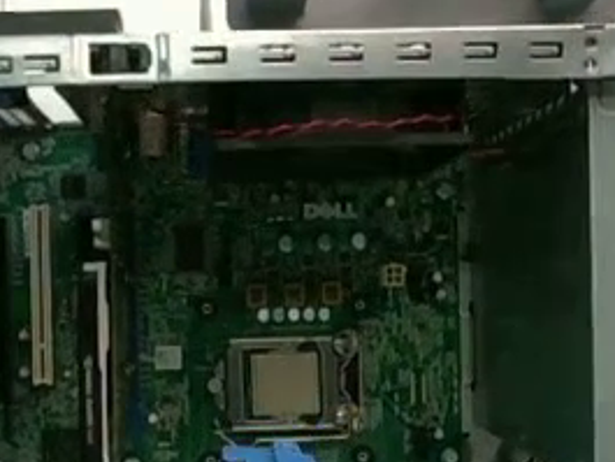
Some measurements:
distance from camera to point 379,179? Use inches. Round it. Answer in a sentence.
From the look of it, point 379,179 is 18 in from the camera.
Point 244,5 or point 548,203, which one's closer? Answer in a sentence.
Measured from the camera, the closer of point 548,203 and point 244,5 is point 548,203.
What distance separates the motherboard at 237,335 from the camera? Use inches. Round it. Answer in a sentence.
The camera is separated from the motherboard at 237,335 by 18 in.
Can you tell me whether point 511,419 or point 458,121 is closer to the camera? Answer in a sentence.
In the depth comparison of point 511,419 and point 458,121, the closer one is point 458,121.
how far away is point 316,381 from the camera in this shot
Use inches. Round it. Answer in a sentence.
In camera coordinates, point 316,381 has a depth of 17 in.
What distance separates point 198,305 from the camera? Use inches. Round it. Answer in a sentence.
Point 198,305 has a depth from the camera of 17 in.
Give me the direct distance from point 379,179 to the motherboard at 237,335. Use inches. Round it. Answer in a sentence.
Between point 379,179 and the motherboard at 237,335, the distance is 4 in.
